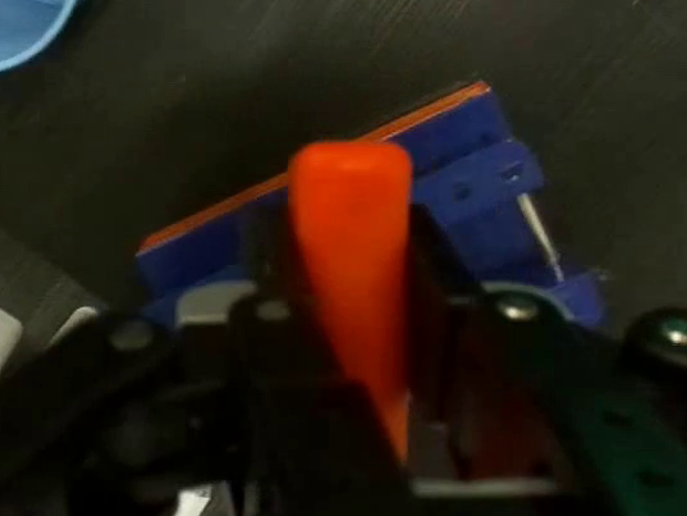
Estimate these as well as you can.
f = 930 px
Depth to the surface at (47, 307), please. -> Looks like 157.4 cm.
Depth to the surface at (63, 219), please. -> Looks like 50.8 cm.
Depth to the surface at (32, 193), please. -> Looks like 50.2 cm.
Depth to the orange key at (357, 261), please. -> Looks like 15.8 cm.
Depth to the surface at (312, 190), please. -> Looks like 15.6 cm.
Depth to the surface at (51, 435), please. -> Looks like 10.2 cm.
